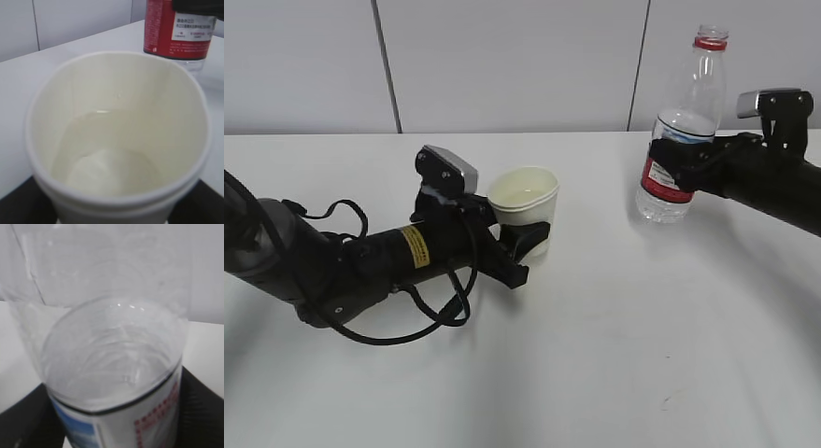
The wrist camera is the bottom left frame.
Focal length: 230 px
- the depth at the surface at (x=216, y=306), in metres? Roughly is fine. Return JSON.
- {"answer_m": 0.36}
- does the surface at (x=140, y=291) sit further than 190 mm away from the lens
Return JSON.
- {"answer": true}
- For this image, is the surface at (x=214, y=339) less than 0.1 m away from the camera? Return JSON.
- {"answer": false}
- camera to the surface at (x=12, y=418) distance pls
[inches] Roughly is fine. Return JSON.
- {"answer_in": 3}
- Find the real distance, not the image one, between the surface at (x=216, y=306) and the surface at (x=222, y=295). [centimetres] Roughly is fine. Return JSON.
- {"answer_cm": 2}
